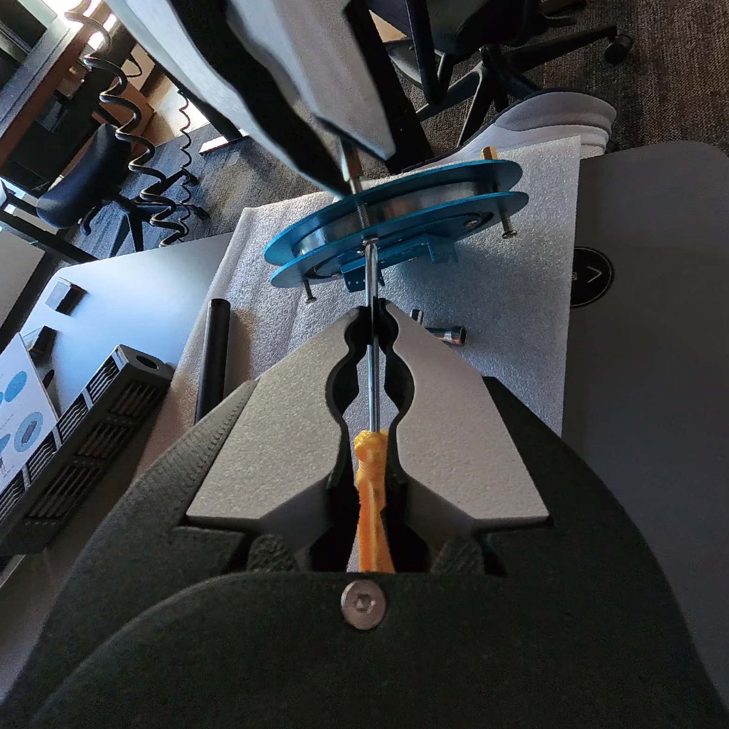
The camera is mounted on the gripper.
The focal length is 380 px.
what is distance of the blue disc assembly at (x=392, y=224) to the camera
(A) 12.1 centimetres
(B) 6.3 centimetres
Answer: (A) 12.1 centimetres
how far the grey desk at (x=654, y=379) from the black rod at (x=214, y=359)
(A) 43.8 centimetres
(B) 26.0 centimetres
(C) 15.4 centimetres
(D) 73.8 centimetres
Answer: (B) 26.0 centimetres
What's the range from the camera to the black bit case at (x=73, y=446)?
(A) 28.9 centimetres
(B) 63.2 centimetres
Answer: (A) 28.9 centimetres
Q: distance between the white foam sheet at (x=519, y=282) and the surface at (x=673, y=17)?
(A) 68.1 centimetres
(B) 147.8 centimetres
Answer: (B) 147.8 centimetres
What's farther from the viewpoint: the orange-handled screwdriver at (x=371, y=476) or the surface at (x=427, y=506)?
(A) the orange-handled screwdriver at (x=371, y=476)
(B) the surface at (x=427, y=506)
Answer: (A) the orange-handled screwdriver at (x=371, y=476)
Tell me the distance from the camera to the grey desk at (x=654, y=379).
(A) 15.1 centimetres
(B) 22.6 centimetres
(C) 10.0 centimetres
(D) 6.7 centimetres
Answer: (A) 15.1 centimetres
